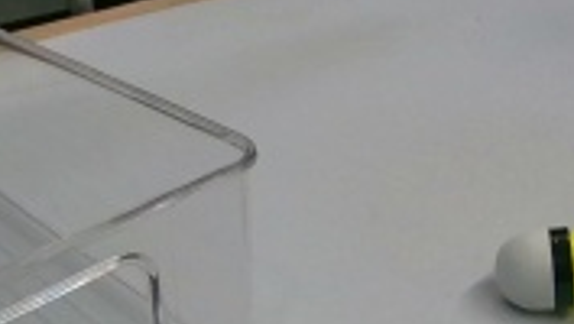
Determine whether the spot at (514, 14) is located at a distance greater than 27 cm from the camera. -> yep
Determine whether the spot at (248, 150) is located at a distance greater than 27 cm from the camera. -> nope
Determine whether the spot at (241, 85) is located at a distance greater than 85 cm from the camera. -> nope
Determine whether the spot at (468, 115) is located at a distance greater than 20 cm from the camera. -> yep
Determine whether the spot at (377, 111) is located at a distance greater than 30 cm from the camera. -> yep
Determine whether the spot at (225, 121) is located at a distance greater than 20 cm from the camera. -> yep
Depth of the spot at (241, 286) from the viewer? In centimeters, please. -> 17.5
